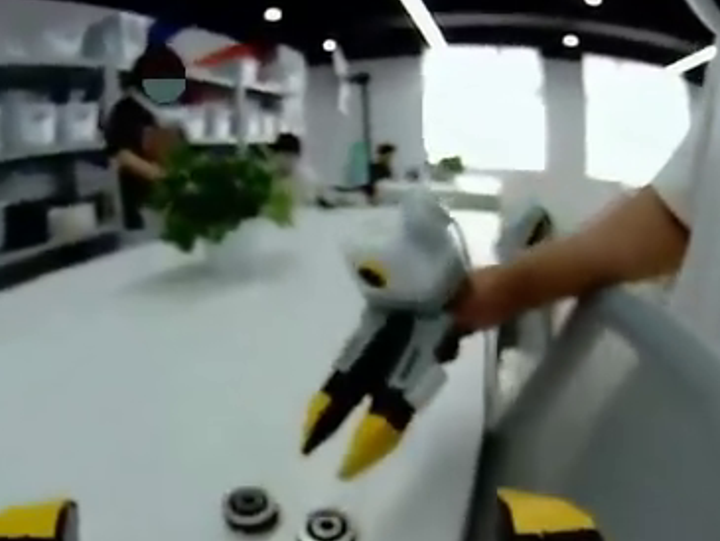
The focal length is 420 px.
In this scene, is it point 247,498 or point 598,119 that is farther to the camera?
point 598,119

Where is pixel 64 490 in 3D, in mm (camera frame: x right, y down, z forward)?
(-260, 200, 270)

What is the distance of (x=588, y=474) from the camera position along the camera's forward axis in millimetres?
237

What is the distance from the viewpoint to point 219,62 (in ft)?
11.255

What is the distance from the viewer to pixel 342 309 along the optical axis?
72.6 cm

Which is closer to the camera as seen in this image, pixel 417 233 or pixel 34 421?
pixel 417 233

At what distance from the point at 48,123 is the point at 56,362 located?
6.502 feet

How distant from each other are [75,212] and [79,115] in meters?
0.618

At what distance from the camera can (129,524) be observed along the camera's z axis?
252mm

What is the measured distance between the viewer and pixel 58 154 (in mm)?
2043

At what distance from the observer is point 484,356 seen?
558 millimetres

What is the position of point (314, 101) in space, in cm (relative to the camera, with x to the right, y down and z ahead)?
(-52.9, -227.4, 530.7)

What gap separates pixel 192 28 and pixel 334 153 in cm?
252.8

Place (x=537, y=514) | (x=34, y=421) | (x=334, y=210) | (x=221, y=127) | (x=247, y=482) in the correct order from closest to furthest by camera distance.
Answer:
1. (x=537, y=514)
2. (x=247, y=482)
3. (x=34, y=421)
4. (x=334, y=210)
5. (x=221, y=127)

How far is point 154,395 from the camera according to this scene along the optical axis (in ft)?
1.457

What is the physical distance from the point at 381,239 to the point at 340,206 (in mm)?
1850

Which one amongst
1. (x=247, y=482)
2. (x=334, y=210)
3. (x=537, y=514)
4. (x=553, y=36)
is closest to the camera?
(x=537, y=514)

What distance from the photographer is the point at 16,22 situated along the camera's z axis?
5.761 ft

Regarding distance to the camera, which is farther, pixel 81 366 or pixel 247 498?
pixel 81 366

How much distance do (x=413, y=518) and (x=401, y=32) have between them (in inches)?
224.17

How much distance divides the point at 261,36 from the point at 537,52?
3.303 metres

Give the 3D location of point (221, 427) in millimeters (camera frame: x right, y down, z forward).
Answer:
(-140, 163, 396)

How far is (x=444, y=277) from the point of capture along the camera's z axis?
28.7 centimetres
